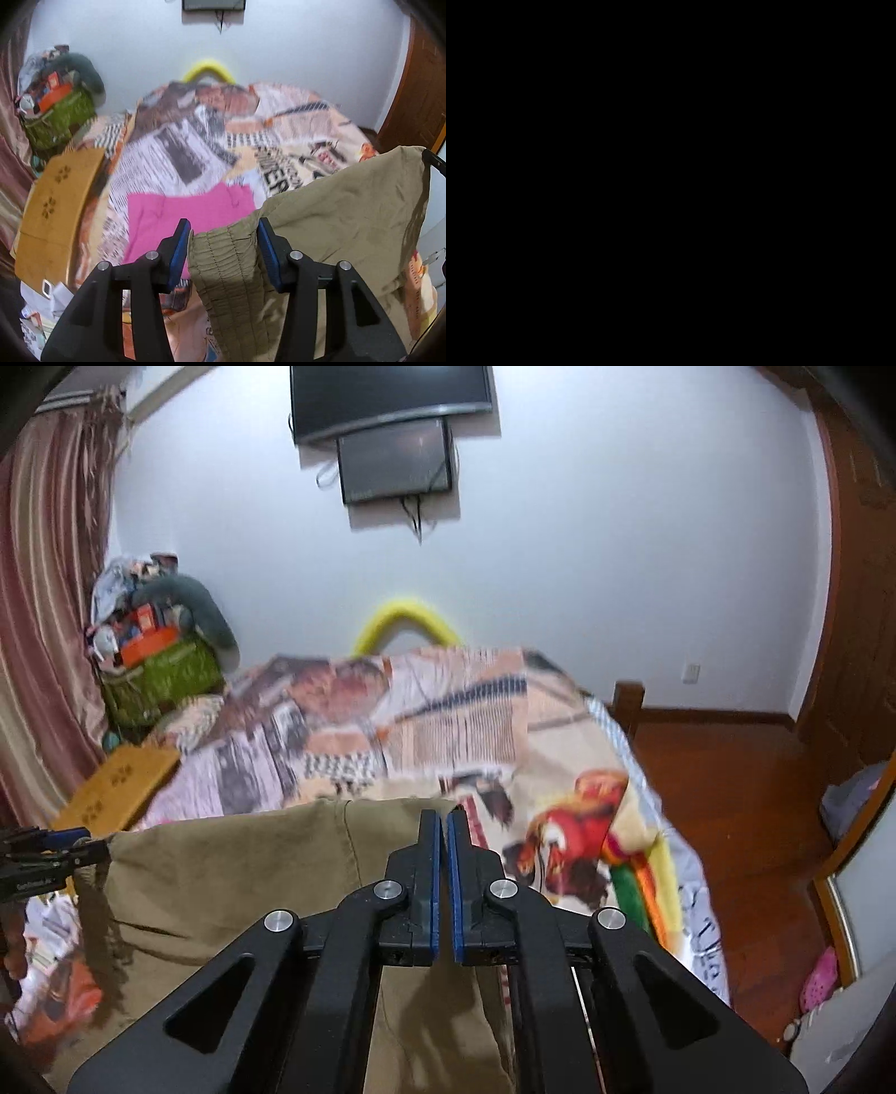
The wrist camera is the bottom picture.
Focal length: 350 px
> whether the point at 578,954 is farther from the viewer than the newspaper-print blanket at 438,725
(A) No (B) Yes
A
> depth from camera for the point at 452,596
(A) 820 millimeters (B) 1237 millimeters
B
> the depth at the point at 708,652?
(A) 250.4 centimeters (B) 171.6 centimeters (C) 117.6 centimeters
C
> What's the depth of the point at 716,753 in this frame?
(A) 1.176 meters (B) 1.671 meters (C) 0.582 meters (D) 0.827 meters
A
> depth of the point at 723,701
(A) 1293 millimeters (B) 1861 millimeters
A
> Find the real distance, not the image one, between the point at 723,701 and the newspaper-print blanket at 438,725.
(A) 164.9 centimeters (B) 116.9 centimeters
A
